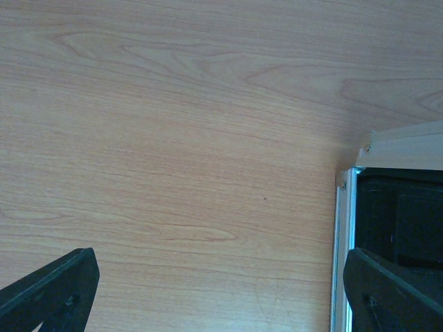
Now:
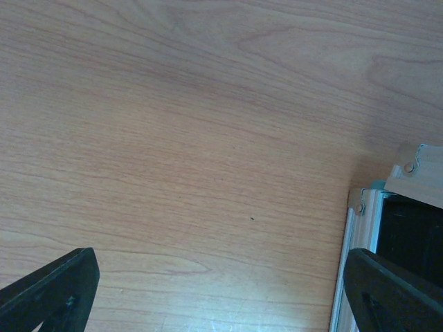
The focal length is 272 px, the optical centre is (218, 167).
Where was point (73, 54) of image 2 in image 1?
[138, 95]
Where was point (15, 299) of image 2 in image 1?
on the gripper
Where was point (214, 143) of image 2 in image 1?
[234, 147]
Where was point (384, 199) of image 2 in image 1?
[357, 174]
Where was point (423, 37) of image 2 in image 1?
[378, 64]
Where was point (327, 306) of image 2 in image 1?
[328, 264]
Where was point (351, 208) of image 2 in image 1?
[338, 187]
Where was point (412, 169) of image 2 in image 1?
[368, 148]
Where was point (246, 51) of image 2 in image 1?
[252, 84]
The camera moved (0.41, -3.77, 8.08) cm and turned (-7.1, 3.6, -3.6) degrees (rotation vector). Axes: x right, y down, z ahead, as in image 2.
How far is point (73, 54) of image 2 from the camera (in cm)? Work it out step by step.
Same point in image 1: (138, 95)
Lens distortion: small
Without the rotation = (138, 95) rotated by (7.1, -3.6, 3.6) degrees = (121, 50)
Shift in x = 121 - 73 = 48 px
Pixels from centre = 121 - 218 = -97 px
Depth = (focal length * move right - pixels from centre * move ahead) / shift = (272 * 0.41 - (-97) * 8.08) / 48 = (111.52 - (-783.76)) / 48 = 895.28 / 48 = 18.7 cm
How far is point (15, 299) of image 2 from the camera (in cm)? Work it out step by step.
Same point in image 1: it moves with the camera, so can't triangulate
Depth ~ 6.0 cm
